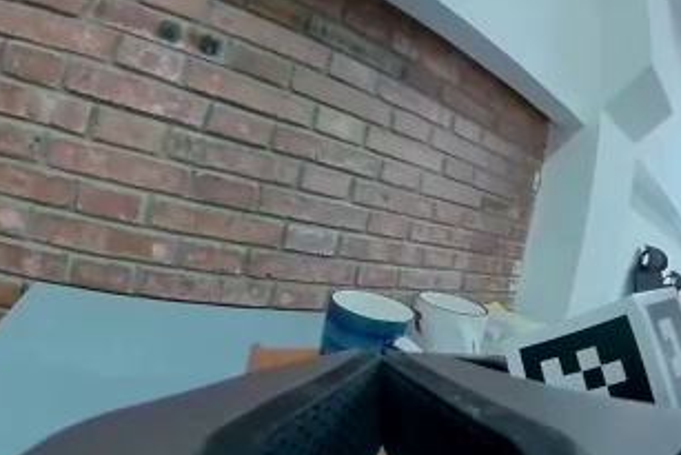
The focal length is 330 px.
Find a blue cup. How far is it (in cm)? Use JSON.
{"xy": [362, 320], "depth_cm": 24.7}
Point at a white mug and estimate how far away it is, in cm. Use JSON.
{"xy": [446, 322], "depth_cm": 30.1}
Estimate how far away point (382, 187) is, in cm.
72.7
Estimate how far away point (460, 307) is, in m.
0.340
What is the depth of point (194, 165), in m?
0.517
